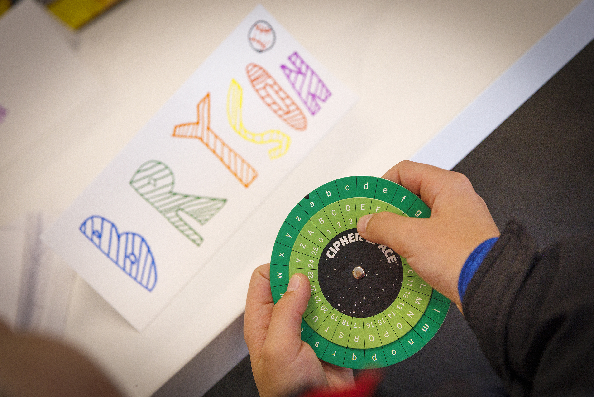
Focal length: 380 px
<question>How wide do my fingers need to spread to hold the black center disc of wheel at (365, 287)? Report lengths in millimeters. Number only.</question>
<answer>52</answer>
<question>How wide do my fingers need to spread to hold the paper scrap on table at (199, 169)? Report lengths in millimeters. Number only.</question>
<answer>113</answer>
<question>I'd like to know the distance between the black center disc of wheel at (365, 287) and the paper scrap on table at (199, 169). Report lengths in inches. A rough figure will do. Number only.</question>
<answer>6</answer>
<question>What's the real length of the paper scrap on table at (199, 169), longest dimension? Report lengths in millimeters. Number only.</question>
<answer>265</answer>
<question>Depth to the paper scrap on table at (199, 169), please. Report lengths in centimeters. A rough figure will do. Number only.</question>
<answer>31</answer>
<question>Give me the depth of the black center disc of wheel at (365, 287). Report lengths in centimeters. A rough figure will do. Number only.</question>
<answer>25</answer>
